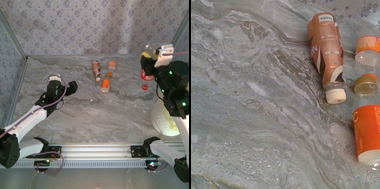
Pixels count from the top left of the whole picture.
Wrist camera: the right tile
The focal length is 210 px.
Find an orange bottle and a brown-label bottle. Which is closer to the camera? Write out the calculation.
Orange bottle: at (374, 128), depth ≈ 30.6 cm
Brown-label bottle: at (325, 51), depth ≈ 36.0 cm
Depths: 30.6 < 36.0
Closer to the camera: orange bottle
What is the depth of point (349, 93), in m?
0.40
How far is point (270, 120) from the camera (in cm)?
30.0
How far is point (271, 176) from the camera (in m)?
0.26
